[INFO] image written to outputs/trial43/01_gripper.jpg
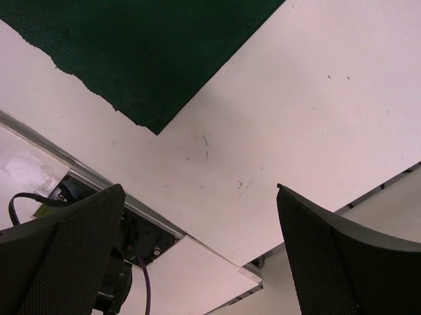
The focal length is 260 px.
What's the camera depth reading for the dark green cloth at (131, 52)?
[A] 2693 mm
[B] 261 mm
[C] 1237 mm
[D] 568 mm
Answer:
[B]
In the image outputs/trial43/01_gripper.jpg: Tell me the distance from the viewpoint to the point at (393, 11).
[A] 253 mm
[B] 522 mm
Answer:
[A]
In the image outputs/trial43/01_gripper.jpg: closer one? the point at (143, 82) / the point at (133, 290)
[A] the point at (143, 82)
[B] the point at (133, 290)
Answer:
[A]
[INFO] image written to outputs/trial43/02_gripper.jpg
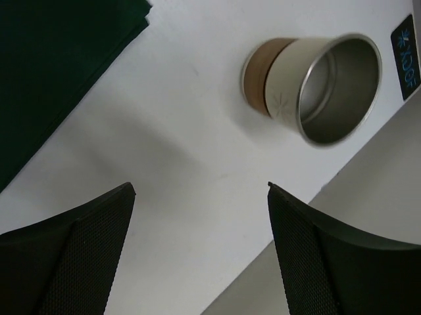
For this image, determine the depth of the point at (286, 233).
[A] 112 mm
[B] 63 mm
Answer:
[A]
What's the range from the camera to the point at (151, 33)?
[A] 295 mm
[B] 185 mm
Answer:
[B]
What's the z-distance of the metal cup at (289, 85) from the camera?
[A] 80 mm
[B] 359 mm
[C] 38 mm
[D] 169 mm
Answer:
[D]
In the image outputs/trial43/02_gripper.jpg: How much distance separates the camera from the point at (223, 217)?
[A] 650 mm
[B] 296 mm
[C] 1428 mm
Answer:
[B]
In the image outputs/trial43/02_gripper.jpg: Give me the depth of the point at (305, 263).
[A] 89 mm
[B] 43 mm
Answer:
[A]
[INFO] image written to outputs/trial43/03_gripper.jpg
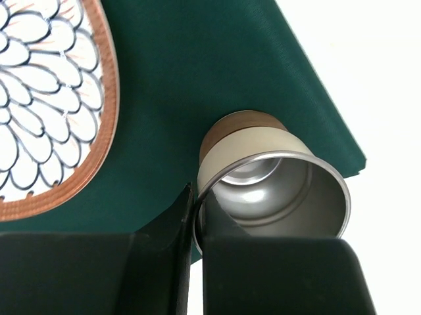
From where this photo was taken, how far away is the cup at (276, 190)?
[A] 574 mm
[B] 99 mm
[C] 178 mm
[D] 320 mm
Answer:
[C]
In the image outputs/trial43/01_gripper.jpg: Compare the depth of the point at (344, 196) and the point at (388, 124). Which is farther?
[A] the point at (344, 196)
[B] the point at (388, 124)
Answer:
[A]
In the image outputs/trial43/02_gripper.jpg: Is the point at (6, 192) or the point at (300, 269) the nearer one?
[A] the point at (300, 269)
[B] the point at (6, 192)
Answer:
[A]
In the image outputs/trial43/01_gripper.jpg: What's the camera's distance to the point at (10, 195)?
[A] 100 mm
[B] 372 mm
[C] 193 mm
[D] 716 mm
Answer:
[B]
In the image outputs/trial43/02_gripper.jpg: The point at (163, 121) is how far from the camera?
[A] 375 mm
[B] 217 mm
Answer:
[B]
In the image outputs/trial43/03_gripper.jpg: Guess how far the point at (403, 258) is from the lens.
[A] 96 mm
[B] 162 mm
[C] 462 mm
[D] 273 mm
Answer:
[D]
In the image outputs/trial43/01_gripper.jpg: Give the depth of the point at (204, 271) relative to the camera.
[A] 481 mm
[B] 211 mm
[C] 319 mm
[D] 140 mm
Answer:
[A]
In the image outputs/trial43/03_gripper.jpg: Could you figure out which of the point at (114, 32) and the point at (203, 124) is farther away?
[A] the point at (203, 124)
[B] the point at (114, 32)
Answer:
[A]
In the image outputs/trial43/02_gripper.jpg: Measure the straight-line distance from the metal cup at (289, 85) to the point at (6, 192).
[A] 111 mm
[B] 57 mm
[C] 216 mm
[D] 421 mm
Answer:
[C]
